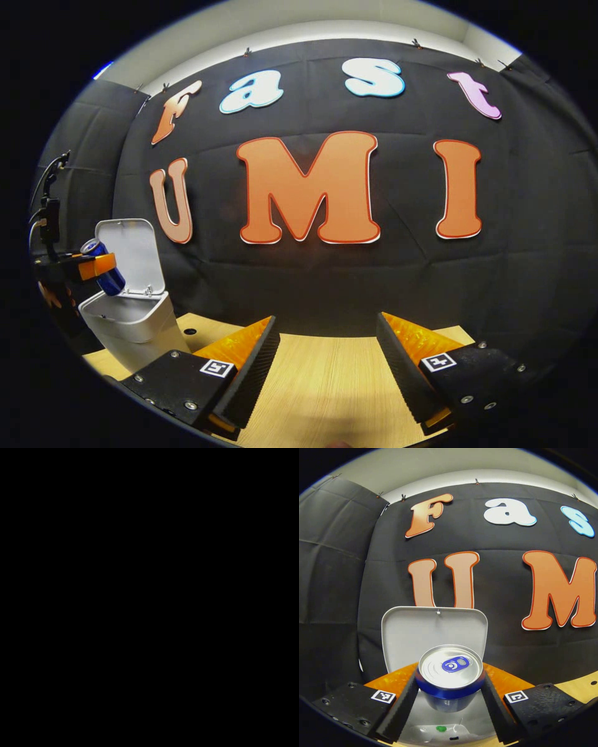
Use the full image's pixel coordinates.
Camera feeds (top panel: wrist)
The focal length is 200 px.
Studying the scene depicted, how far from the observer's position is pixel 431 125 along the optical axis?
37.6 centimetres

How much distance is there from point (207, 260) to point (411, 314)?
2.110 ft

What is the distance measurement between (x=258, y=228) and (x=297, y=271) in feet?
0.522

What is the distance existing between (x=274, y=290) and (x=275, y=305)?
6.1 cm

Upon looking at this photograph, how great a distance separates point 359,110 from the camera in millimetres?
423

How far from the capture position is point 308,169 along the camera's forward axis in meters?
0.457

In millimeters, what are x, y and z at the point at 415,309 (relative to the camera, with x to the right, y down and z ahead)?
(321, 275, 443)

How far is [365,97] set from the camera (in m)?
0.416

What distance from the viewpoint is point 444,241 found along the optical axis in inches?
15.69

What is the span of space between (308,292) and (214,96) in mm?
813

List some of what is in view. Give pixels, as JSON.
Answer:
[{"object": "wooden table", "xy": [325, 392]}, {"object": "open bin", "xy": [132, 317]}]

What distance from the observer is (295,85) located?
46.5 cm

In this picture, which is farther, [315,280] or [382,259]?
[315,280]

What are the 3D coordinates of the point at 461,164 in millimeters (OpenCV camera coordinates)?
(408, -178, 364)

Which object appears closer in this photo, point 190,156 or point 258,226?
point 258,226

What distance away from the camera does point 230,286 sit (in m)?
0.571

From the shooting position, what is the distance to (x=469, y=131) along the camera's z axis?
344 mm

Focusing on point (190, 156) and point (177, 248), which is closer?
point (190, 156)
